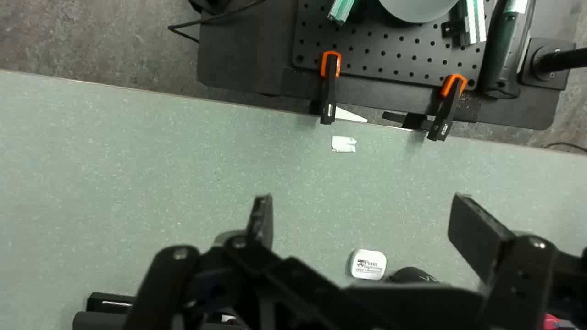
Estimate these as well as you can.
**Estimate depth: the spot at pixel <258, 268>. Use a full sentence.**
The z-distance from the camera to the spot at pixel <258, 268> is 3.9in.

**I'd like the distance from the camera to the table at <275, 161>. Use a full sentence.**
The table at <275, 161> lies at roughly 22.2in from the camera.

**Is the spot at pixel <171, 63> more than 30in from where the picture was taken? Return a boolean.**
True

**Could you tell me how far apart the spot at pixel <291, 92> and the table at <275, 161> really are? Use a full sentence.**
The vector from the spot at pixel <291, 92> to the table at <275, 161> has a length of 4.6in.

**Give me the direct distance from the spot at pixel <82, 313> to the spot at pixel <513, 114>. Use a full sentence.**
In the real scene, the spot at pixel <82, 313> and the spot at pixel <513, 114> are separated by 30.8in, point to point.

**I want to know how far the spot at pixel <49, 111> is from the spot at pixel <171, 63>. Use a full sentence.**
The spot at pixel <171, 63> lies at a distance from the spot at pixel <49, 111> of about 36.3in.

**Estimate the distance that separates the spot at pixel <69, 24> and the spot at pixel <258, 268>. Use a full sentence.**
The 3D distance between the spot at pixel <69, 24> and the spot at pixel <258, 268> comes to 63.0in.

